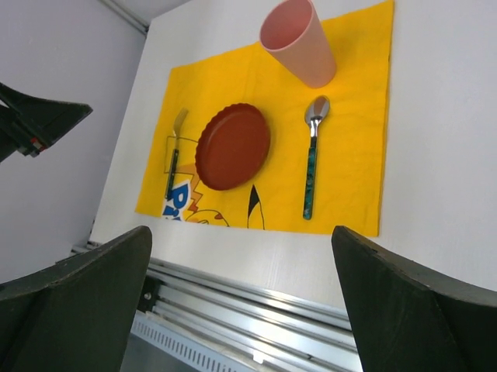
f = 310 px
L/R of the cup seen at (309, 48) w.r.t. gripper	Right.
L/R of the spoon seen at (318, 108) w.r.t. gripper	Right.
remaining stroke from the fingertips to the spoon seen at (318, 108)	33.9 centimetres.
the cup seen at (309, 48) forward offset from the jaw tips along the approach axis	34.4 centimetres.
